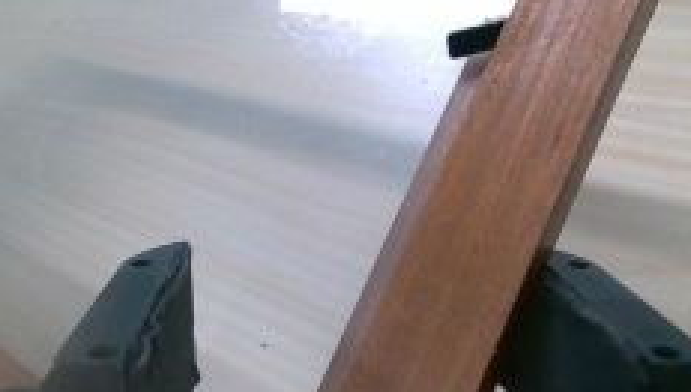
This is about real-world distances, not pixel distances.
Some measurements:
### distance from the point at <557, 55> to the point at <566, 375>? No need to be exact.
Approx. 4cm.

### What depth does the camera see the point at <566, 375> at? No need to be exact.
Approx. 8cm.

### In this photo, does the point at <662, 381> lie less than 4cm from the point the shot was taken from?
No.

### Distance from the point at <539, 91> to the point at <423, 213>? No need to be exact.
Approx. 2cm.

